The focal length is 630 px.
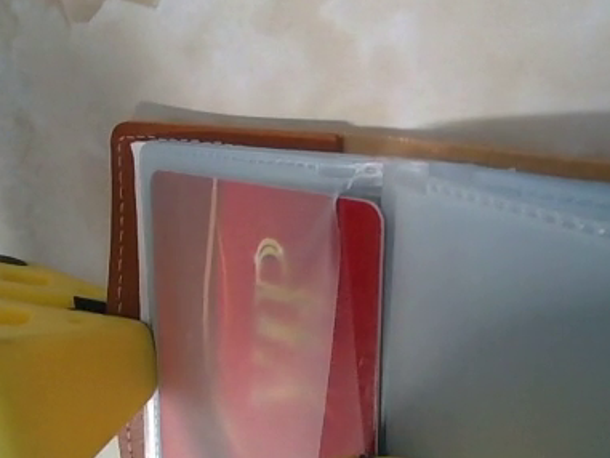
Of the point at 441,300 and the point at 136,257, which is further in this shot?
the point at 136,257

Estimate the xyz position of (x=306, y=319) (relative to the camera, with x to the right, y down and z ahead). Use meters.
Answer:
(0.000, 0.014, 0.098)

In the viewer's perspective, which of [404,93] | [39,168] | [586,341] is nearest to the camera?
[586,341]

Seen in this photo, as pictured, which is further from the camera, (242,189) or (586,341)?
(242,189)

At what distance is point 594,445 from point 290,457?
5.4 cm

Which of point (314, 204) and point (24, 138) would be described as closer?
point (314, 204)

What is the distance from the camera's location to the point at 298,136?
0.337 feet

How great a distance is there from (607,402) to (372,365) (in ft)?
0.110

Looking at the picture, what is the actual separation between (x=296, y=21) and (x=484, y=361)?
5.9 cm

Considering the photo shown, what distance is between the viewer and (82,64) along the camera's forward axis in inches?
5.84

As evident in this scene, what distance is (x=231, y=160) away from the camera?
0.110 m

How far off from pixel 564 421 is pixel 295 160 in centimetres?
5.4

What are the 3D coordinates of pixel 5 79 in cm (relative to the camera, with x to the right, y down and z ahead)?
(-8.0, -4.0, 17.8)

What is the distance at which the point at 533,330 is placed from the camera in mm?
71

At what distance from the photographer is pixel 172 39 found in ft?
0.403

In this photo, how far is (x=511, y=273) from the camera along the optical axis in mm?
72

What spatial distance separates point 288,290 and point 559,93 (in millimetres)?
50

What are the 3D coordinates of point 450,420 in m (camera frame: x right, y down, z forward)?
(0.019, 0.025, 0.081)

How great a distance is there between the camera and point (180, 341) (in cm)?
12.8

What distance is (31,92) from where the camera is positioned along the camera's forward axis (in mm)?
169

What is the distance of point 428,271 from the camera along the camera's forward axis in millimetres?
81

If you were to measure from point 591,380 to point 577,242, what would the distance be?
15 mm

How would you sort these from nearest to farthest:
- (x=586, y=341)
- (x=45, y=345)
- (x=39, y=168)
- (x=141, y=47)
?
(x=586, y=341)
(x=45, y=345)
(x=141, y=47)
(x=39, y=168)
